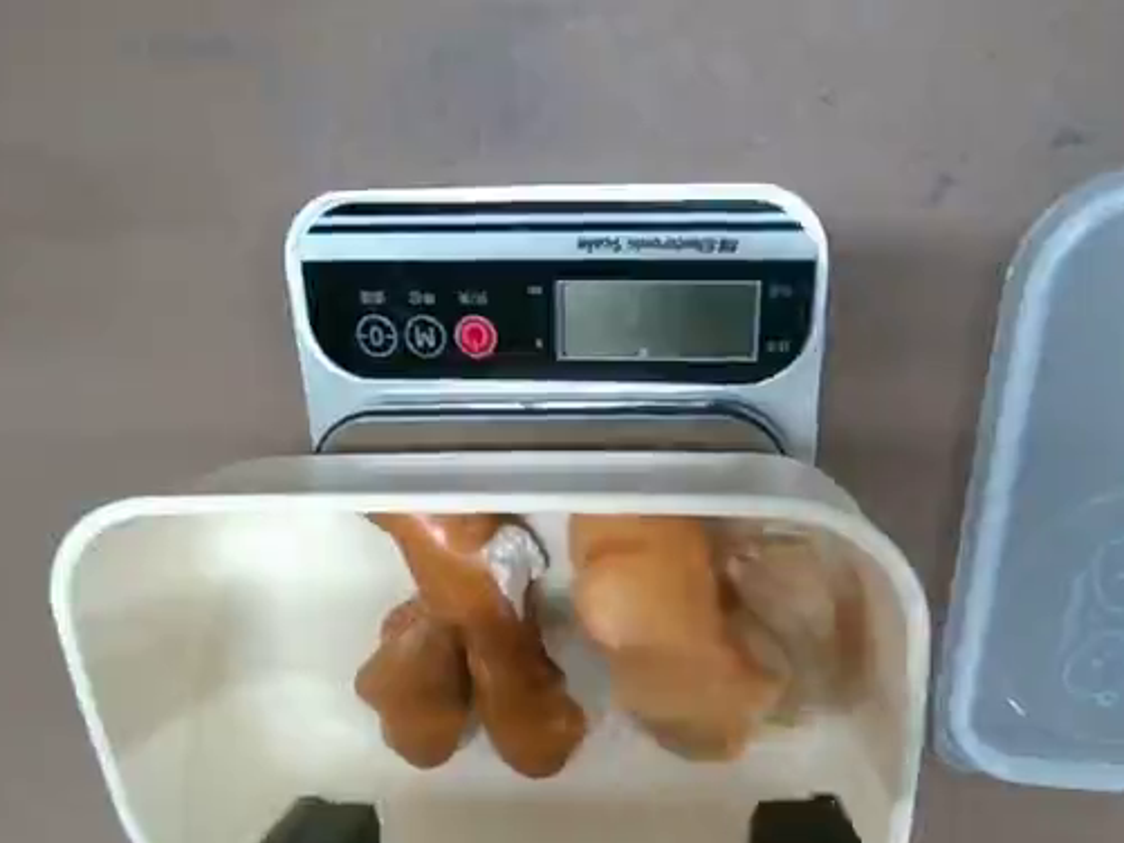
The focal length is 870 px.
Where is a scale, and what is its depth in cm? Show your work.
Pixel: (611, 317)
Endpoints: (293, 314), (825, 324)
Size in pixels = √((825 - 293)² + (324 - 314)²) = 532 px
Actual size ≈ 14.7 cm
Distance = focal length × actual size / size in pixels = 870 × 14.7 / 532 = 24.0 cm
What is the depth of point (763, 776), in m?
0.254
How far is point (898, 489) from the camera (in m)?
0.263
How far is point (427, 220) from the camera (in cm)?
23.1
